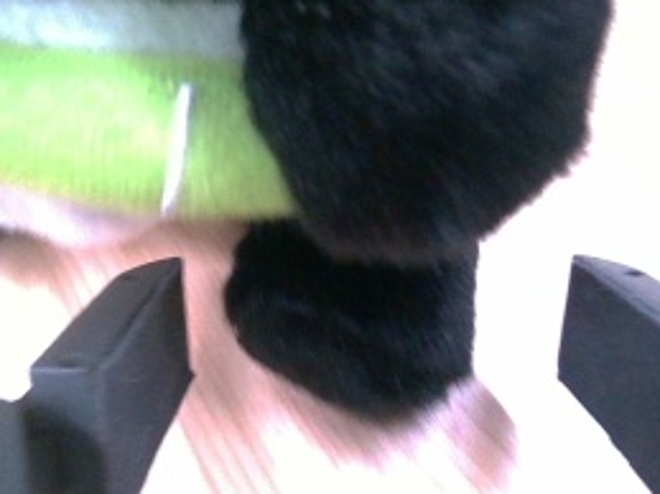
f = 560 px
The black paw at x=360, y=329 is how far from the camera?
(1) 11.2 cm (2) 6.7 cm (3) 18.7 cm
(1) 11.2 cm

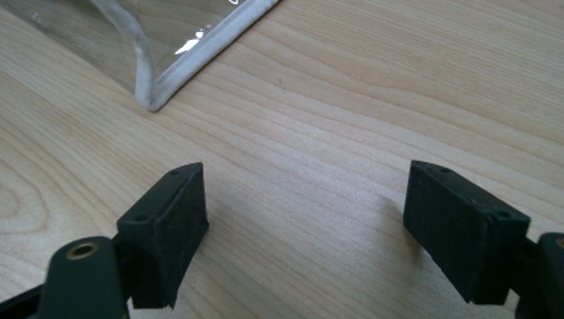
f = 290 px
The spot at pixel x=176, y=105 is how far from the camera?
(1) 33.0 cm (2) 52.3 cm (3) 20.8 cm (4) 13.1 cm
(4) 13.1 cm

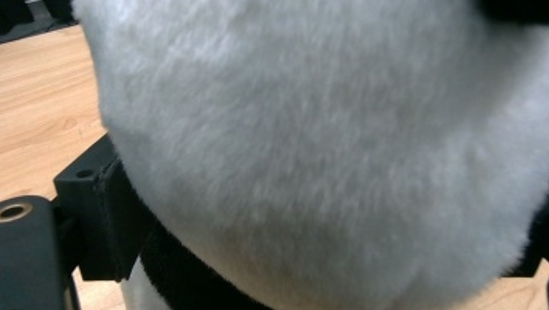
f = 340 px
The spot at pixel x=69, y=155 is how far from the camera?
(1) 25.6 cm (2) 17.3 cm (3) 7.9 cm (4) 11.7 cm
(1) 25.6 cm

